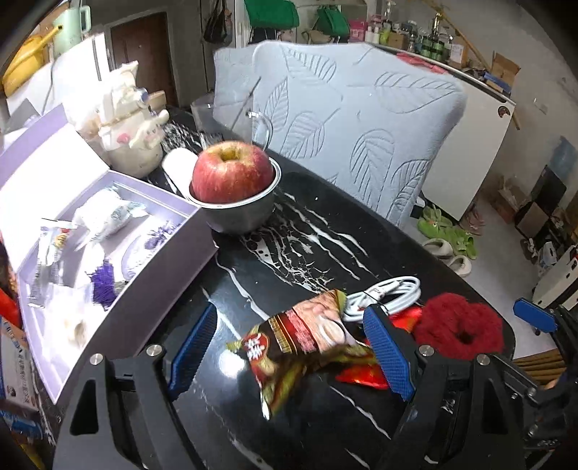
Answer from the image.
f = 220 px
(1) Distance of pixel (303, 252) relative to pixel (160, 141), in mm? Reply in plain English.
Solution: The segment joining pixel (160, 141) and pixel (303, 252) has a length of 284 millimetres.
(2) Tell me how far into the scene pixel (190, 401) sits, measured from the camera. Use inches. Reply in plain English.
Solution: Pixel (190, 401) appears at a camera distance of 5.0 inches.
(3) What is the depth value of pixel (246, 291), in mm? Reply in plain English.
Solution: From the lens, pixel (246, 291) is about 189 millimetres away.
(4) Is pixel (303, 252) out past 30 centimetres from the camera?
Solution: no
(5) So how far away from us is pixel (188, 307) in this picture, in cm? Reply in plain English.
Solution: The distance from the camera to pixel (188, 307) is 17.7 centimetres.
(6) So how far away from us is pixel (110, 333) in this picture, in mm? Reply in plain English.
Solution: The range from the camera to pixel (110, 333) is 113 millimetres.
